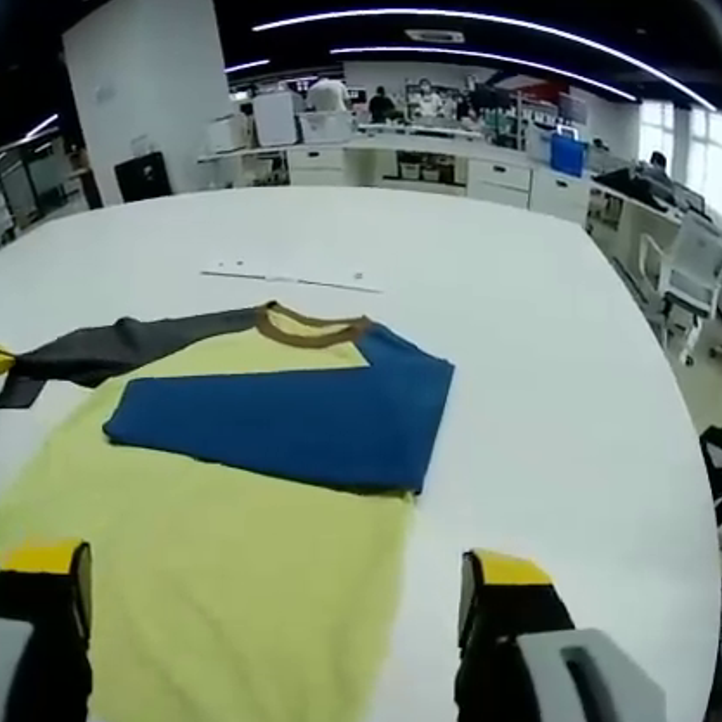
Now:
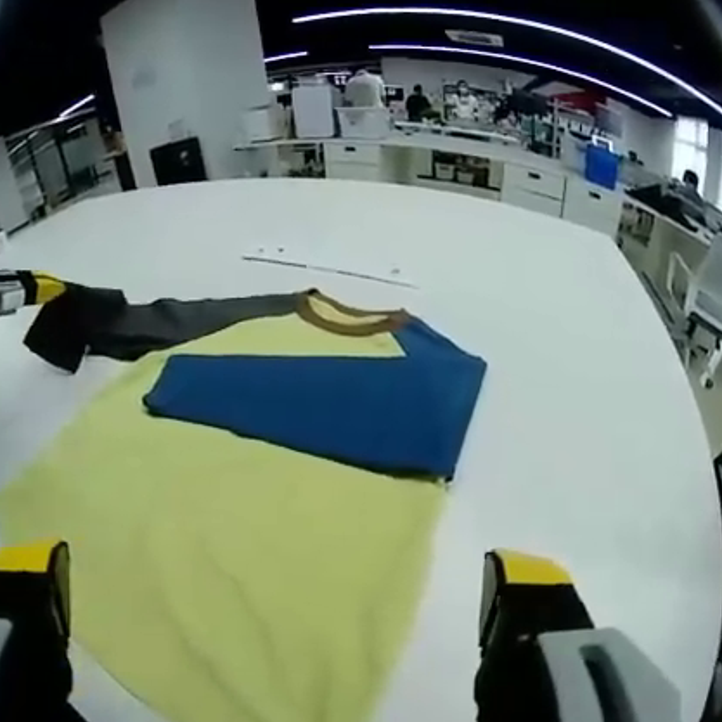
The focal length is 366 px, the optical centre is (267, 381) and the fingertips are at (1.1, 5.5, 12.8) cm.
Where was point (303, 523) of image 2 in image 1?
[267, 547]
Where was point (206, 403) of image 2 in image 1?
[166, 429]
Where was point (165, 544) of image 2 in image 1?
[131, 575]
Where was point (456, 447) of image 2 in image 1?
[424, 458]
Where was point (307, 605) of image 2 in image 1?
[275, 627]
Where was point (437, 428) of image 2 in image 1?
[403, 439]
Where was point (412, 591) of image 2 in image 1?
[384, 607]
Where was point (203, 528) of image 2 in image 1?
[167, 557]
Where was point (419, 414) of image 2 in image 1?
[384, 426]
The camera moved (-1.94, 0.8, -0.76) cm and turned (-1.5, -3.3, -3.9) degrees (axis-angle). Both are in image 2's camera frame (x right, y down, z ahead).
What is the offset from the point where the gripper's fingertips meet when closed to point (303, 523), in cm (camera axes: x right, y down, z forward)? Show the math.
In image 1: (267, 547)
Lens distortion: too large to triangulate
Estimated depth ~ 24.1 cm
Right of the camera ~ 2.5 cm
Down from the camera ~ 9.9 cm
Offset = (right, down, depth) - fingertips = (2.5, 9.9, 24.1) - (1.1, 5.5, 12.8) = (1.4, 4.4, 11.3) cm
Between the fingers? no
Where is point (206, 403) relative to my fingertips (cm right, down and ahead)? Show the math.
In image 1: (166, 429)
Lens distortion: too large to triangulate
Estimated depth ~ 33.9 cm
Right of the camera = (x - centre x) * depth / focal length = (206 - 267) * 33.9 / 366 = -5.7 cm
Down from the camera = (y - centre y) * depth / focal length = (403 - 381) * 33.9 / 366 = 2.0 cm
Offset = (right, down, depth) - fingertips = (-5.7, 2.0, 33.9) - (1.1, 5.5, 12.8) = (-6.8, -3.5, 21.1) cm
Between the fingers? no
